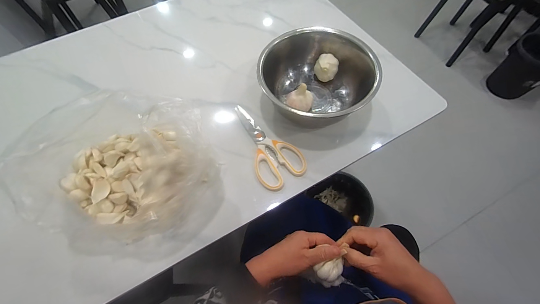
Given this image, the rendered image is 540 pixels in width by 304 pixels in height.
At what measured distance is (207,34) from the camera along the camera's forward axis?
2.053ft

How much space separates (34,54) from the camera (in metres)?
0.60

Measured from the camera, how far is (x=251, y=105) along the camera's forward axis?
0.51 metres

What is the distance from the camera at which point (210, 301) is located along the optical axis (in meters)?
0.33

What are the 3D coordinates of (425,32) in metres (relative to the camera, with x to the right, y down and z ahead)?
(1.120, -0.859, 1.665)

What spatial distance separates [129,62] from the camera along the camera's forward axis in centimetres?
58.0

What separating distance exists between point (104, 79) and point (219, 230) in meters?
0.46

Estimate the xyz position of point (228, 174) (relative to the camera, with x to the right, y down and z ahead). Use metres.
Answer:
(-0.078, 0.043, 0.437)

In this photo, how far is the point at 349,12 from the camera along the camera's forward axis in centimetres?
208.6

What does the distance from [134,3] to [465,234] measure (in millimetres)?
2963

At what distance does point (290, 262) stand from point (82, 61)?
2.235 ft

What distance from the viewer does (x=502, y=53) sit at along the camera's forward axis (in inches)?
60.49

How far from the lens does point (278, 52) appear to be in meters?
0.43

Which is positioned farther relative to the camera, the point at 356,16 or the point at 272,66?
the point at 356,16

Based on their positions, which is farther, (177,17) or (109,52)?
(177,17)

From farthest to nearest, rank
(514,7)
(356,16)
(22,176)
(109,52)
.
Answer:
(356,16)
(514,7)
(109,52)
(22,176)

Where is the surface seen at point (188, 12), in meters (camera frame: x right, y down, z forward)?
(-0.240, -0.410, 0.680)

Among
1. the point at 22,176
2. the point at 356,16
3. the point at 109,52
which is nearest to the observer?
the point at 22,176

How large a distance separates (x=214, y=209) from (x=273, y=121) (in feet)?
0.69

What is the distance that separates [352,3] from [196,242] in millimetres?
2385

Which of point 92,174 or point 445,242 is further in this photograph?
point 445,242

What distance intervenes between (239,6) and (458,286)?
1.49 metres

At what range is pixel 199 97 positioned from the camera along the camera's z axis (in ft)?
1.67
